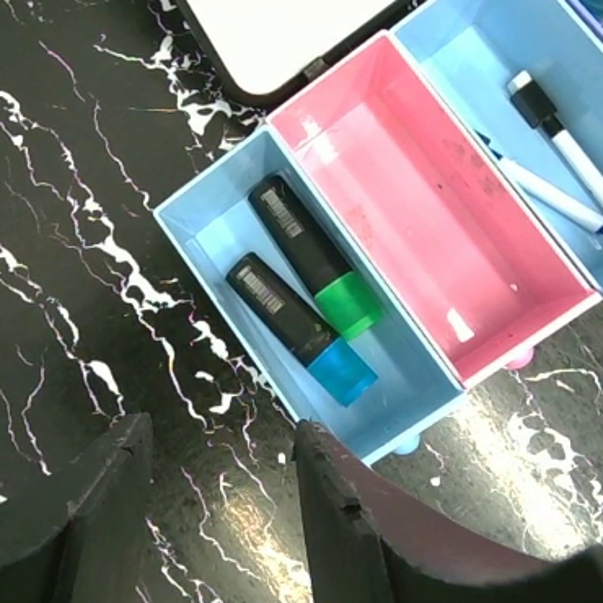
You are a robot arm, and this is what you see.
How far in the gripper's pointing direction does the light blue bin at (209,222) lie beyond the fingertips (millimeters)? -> 228 millimeters forward.
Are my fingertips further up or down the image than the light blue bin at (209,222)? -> The fingertips are further down in the image.
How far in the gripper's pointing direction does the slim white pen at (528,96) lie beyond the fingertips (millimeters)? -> 256 millimeters forward.
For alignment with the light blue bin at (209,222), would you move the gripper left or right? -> It's left for the light blue bin at (209,222).
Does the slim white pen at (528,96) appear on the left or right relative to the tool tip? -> Should be right.
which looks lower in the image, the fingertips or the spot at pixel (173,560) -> In the image, the spot at pixel (173,560) appears lower than the fingertips.
